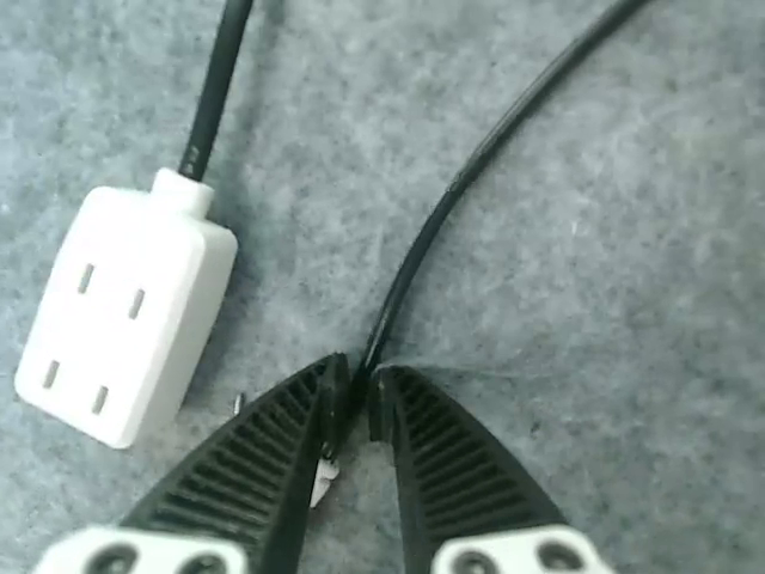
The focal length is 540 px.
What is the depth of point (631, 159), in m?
0.10
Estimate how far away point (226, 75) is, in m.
0.11
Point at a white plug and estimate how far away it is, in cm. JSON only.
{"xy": [141, 268], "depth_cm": 10.7}
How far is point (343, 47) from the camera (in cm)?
11.5
